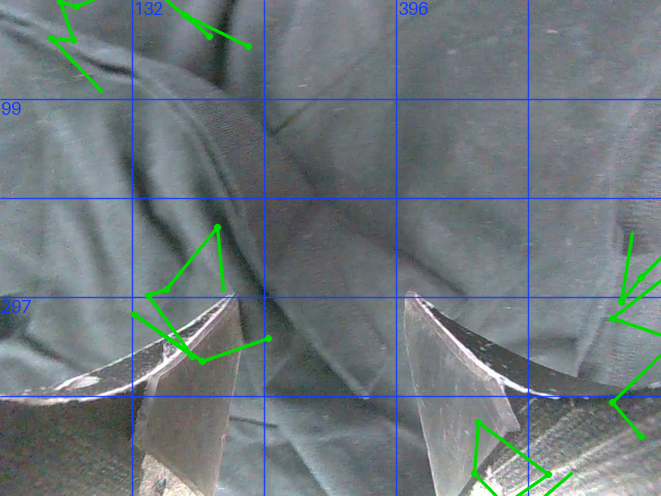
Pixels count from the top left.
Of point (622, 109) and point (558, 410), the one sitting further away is point (622, 109).
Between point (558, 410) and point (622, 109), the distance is 17 cm.
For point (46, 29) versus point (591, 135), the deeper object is point (591, 135).
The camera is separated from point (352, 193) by 17 cm.
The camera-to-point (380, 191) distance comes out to 17 cm.
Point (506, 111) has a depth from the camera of 16 cm.
